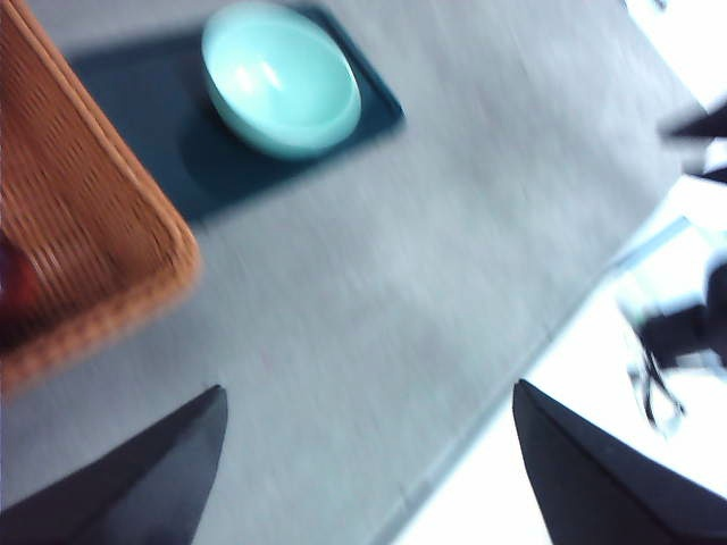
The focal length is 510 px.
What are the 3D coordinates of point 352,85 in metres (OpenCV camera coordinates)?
(-0.016, -0.157, 0.433)

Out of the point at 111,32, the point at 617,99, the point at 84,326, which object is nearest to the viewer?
the point at 84,326

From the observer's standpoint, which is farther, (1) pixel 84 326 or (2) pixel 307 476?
(2) pixel 307 476

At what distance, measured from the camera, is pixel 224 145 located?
1.366 feet

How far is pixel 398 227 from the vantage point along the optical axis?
0.465 m

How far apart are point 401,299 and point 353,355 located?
0.228 feet

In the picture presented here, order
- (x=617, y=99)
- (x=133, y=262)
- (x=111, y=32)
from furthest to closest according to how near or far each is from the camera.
(x=617, y=99) → (x=111, y=32) → (x=133, y=262)

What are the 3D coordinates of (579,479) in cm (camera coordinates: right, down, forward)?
(3.6, 3.6, 8.9)

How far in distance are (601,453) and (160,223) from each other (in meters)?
0.281

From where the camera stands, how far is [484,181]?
54.0 cm

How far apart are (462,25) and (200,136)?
1.258ft

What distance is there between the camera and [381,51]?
1.796ft

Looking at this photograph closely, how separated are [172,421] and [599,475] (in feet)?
0.255

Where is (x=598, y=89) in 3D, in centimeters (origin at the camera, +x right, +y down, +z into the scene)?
(31.0, -25.3, 71.3)

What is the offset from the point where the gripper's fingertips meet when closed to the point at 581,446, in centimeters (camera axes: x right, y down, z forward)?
(3.5, 0.0, -3.4)

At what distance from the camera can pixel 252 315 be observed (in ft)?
1.231

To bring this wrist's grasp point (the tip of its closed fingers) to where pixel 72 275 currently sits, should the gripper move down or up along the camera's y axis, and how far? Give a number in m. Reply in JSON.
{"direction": "up", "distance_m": 0.028}

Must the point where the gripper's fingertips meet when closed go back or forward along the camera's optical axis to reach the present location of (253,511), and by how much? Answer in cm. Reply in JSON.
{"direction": "forward", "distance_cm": 20.6}

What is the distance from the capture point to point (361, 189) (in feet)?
1.525

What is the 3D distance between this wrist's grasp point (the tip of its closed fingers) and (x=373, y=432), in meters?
0.274

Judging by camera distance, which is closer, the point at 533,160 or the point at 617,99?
the point at 533,160

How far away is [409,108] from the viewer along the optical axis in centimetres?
53.3

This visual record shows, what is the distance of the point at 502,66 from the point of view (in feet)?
2.080

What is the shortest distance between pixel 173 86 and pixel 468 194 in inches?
11.29

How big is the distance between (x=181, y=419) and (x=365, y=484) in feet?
0.958

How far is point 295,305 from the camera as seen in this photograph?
1.290 ft
